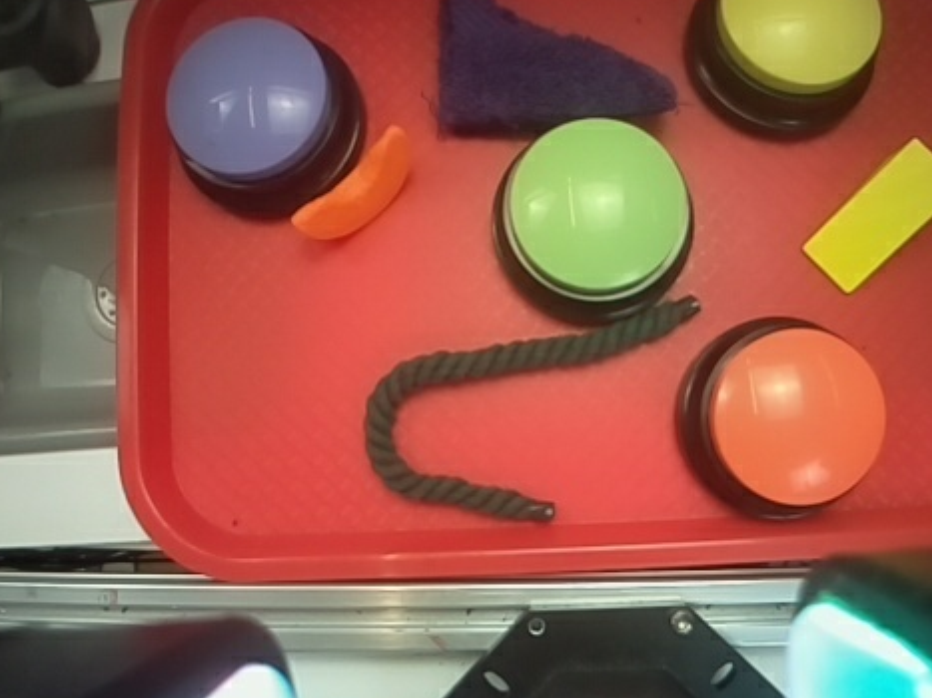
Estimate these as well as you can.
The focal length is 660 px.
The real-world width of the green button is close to eight centimetres.
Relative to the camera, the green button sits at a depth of twenty-seven centimetres.
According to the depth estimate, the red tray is twenty-nine centimetres from the camera.
